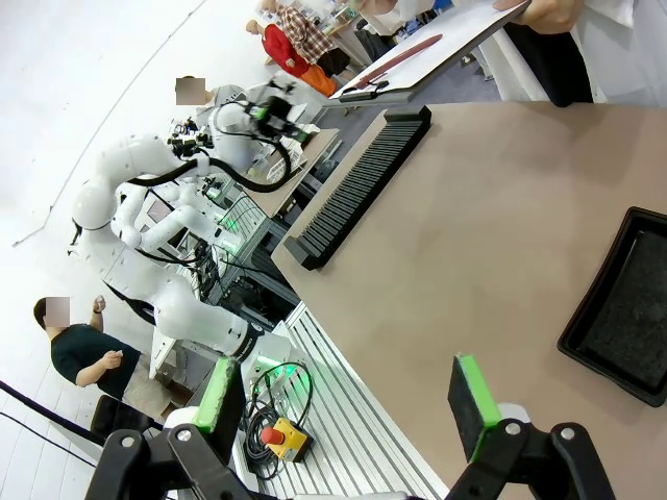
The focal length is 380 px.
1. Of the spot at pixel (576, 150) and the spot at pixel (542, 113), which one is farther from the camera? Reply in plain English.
It would be the spot at pixel (542, 113).
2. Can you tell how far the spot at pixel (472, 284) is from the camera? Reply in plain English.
Estimated at 50 cm.
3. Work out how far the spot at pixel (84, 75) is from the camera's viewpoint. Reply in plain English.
370 cm from the camera.
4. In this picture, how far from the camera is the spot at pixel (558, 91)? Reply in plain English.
52 cm or so.
